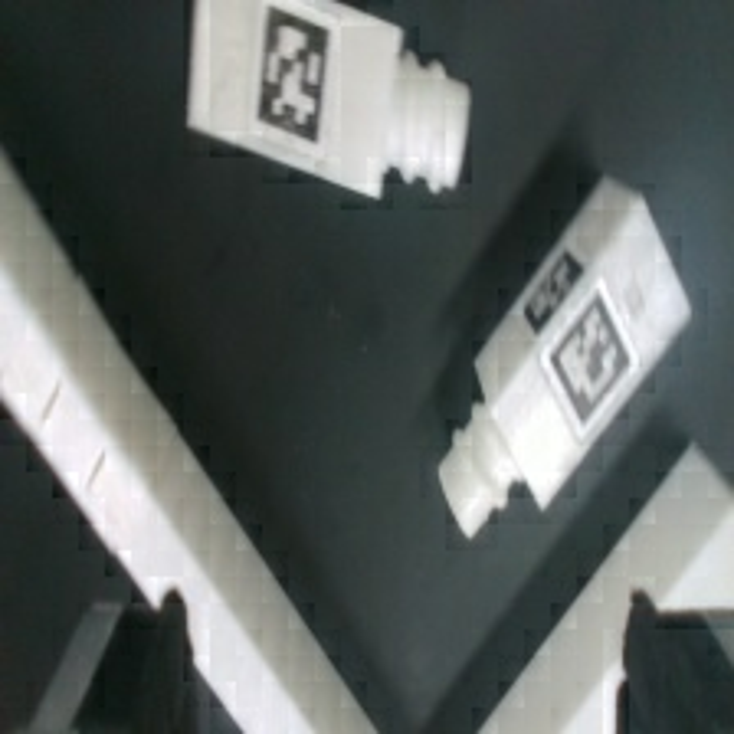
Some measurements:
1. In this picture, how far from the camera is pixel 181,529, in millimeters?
194 mm
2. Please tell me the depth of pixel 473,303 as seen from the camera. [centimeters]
20.6 cm
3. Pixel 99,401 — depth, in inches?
7.4 in
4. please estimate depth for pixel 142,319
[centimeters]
20.9 cm
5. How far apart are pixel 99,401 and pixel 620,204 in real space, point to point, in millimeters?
188 mm
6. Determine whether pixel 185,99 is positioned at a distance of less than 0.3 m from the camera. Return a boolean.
True
